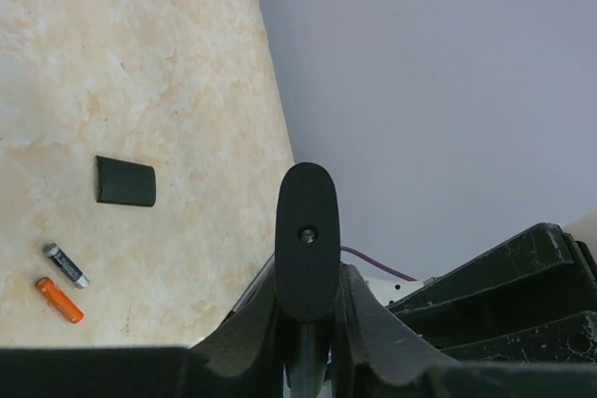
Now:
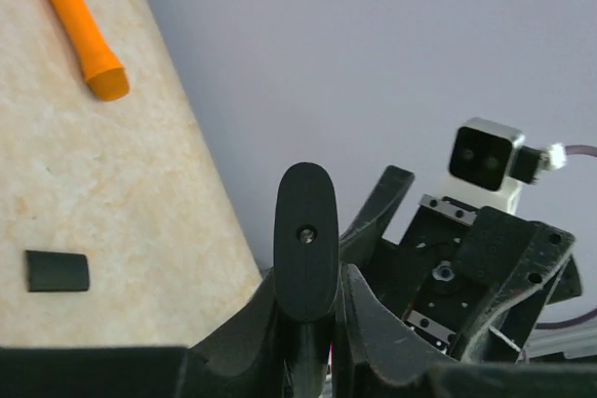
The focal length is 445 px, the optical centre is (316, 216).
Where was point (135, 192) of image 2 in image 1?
[202, 101]
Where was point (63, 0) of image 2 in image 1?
out of view
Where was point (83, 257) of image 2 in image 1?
[150, 169]
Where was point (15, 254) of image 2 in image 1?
[87, 159]
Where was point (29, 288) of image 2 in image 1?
[97, 198]
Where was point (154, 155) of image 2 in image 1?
[222, 61]
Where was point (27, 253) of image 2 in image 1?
[97, 159]
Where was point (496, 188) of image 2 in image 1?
moved
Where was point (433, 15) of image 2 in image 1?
out of view
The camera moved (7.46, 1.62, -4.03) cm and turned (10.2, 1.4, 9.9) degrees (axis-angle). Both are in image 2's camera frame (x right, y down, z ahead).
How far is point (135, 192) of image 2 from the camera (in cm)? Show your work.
Match in image 1: (202, 101)
Lens distortion: small
With the camera's turn undone = (202, 101) rotated by (-10.2, -1.4, -9.9) degrees = (182, 203)
Disparity in x = 182 - 135 = 47 px
Pixels from centre = 182 - 316 = -134 px
Depth = (focal length × move right - pixels from centre × move ahead) / disparity = (445 × 7.46 - (-134) × (-4.03)) / 47 = (3319.7 - 540.02) / 47 = 2779.68 / 47 = 59.1 cm
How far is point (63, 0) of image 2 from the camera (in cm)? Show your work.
Match in image 1: out of view, so can't triangulate
Depth by eye ≈ 52.0 cm
